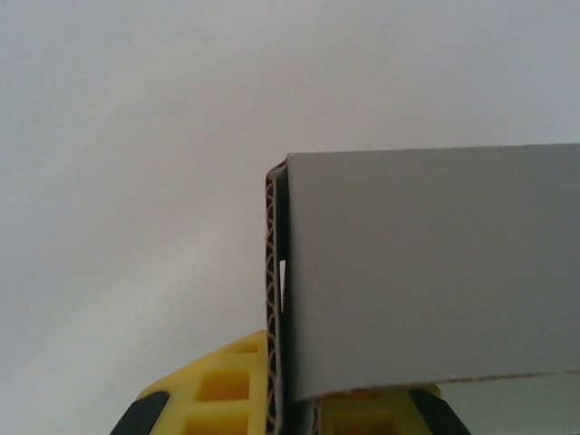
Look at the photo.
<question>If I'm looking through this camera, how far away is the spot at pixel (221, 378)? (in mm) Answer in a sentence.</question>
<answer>In this image, the depth of the spot at pixel (221, 378) is roughly 70 mm.</answer>
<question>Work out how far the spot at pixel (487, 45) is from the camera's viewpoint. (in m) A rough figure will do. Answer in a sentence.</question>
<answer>The range from the camera to the spot at pixel (487, 45) is 0.21 m.</answer>
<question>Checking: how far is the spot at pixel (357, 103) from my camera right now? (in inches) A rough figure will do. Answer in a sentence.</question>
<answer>In camera coordinates, the spot at pixel (357, 103) has a depth of 8 in.</answer>
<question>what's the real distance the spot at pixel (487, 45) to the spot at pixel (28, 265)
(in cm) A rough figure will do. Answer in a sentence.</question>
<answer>The direct distance between the spot at pixel (487, 45) and the spot at pixel (28, 265) works out to 31 cm.</answer>
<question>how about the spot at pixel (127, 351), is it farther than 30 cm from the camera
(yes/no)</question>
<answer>No.</answer>
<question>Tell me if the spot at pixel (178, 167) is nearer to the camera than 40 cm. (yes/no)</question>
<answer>Yes.</answer>
